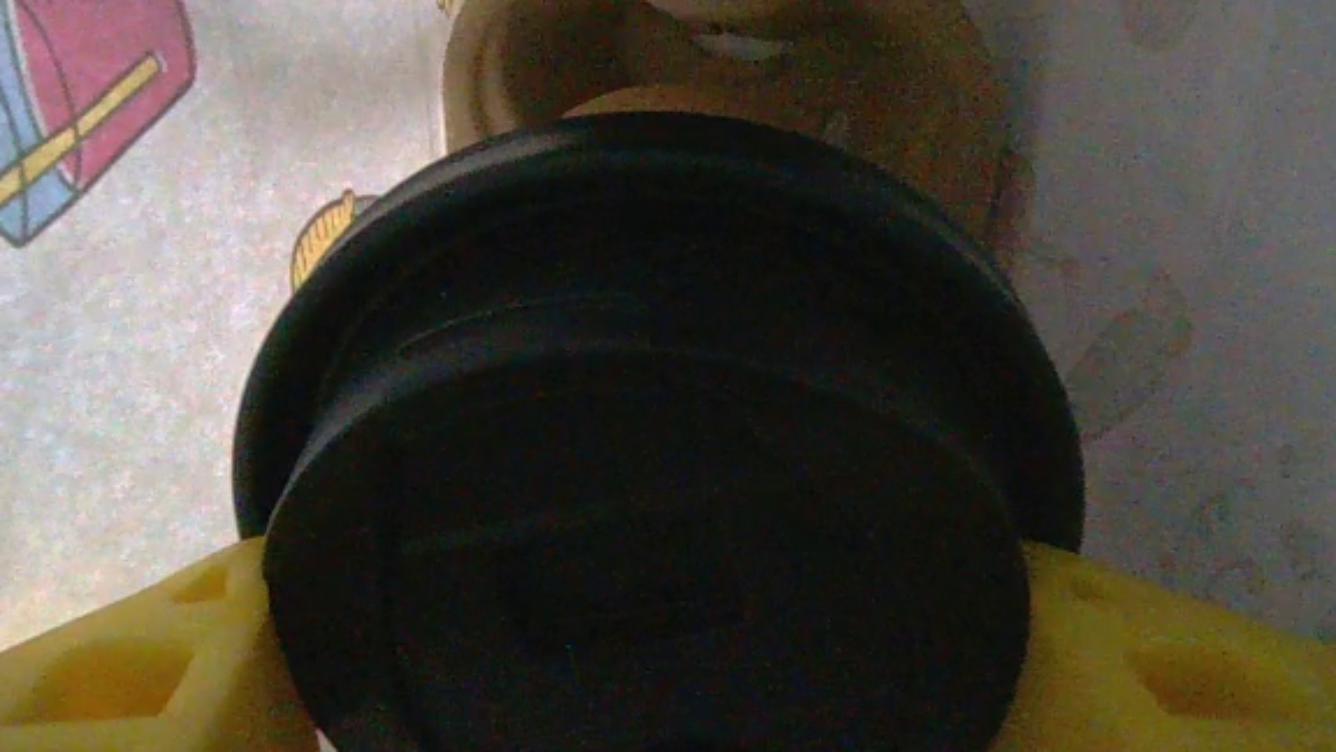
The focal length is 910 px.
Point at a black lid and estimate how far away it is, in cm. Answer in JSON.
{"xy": [657, 446], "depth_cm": 7.0}
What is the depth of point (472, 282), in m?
0.08
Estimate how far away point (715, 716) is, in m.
0.08
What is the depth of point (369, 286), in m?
0.08
